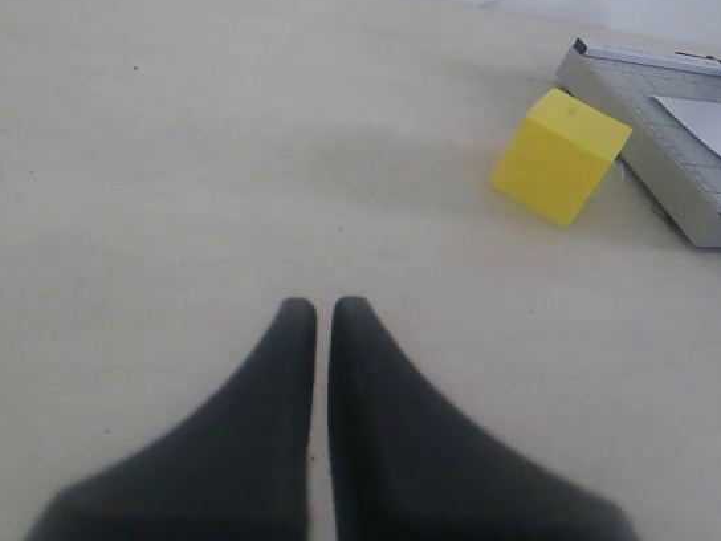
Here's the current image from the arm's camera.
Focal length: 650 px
<question>Is the width of the yellow cube above 30 mm?</question>
<answer>yes</answer>
<question>Could you estimate how far the grey gridded board is from the camera? Measure in mm. No need to be exact. Tell me briefly.</question>
<answer>About 447 mm.</answer>
<question>Along the viewing direction, how far away is the yellow cube? Measure in mm. No need to be exact. Tell me briefly.</question>
<answer>410 mm.</answer>
